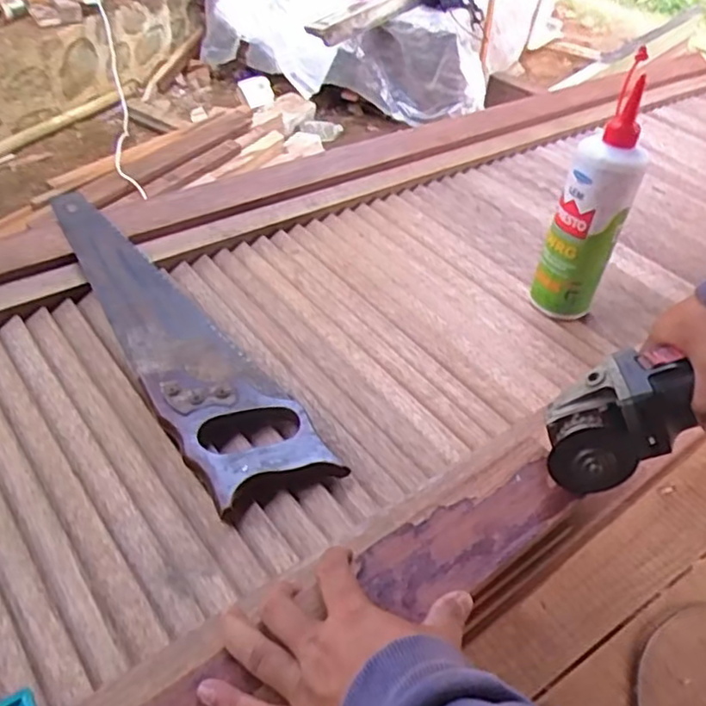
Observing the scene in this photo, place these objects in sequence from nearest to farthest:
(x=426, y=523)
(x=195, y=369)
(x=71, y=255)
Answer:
(x=426, y=523)
(x=195, y=369)
(x=71, y=255)

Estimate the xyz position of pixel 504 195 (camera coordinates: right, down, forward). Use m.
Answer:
(0.205, -0.212, 0.883)

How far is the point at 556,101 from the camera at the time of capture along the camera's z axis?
3.472ft

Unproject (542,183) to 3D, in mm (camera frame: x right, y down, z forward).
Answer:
(265, -236, 915)

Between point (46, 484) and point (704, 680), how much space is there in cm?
91.2

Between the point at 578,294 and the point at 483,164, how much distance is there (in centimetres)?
33.2

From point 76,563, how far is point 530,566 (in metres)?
0.32

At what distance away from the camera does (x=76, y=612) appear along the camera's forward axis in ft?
1.43

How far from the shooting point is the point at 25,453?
525 mm

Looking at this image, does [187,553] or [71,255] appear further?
[71,255]

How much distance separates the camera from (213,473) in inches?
19.72

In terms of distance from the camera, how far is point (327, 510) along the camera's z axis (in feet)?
1.67

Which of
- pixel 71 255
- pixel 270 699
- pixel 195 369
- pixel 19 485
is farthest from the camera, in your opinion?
pixel 71 255

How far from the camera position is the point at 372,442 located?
563 mm

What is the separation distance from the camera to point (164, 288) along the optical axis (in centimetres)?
67.4

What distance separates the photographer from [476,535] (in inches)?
17.71

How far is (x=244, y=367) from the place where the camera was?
0.59 m

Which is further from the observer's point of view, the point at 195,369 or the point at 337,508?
the point at 195,369

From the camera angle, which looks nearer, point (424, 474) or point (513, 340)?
point (424, 474)

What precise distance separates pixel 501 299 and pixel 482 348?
87 millimetres

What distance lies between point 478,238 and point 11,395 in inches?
21.13

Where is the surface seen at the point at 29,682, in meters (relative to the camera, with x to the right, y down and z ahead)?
(-0.197, 0.201, 0.401)

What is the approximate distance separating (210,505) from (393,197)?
0.50 m
